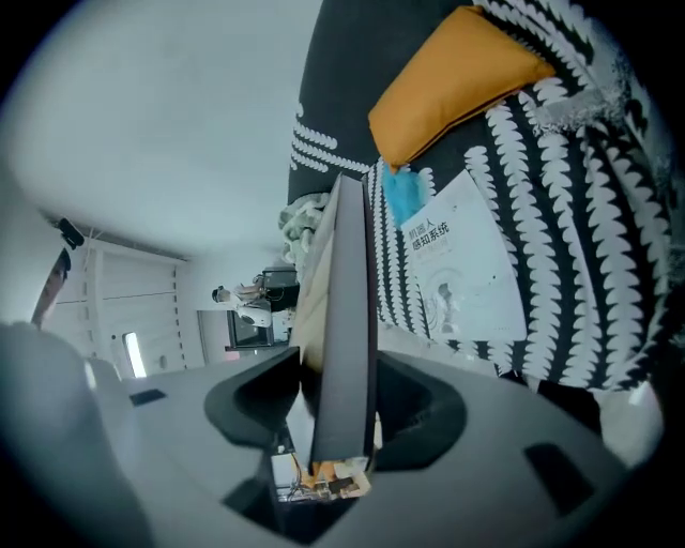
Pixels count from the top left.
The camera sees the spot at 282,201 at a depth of one hundred centimetres.
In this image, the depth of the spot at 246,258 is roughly two hundred ninety-two centimetres.
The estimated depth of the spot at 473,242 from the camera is nineteen centimetres.
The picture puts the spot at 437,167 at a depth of twenty-four centimetres.
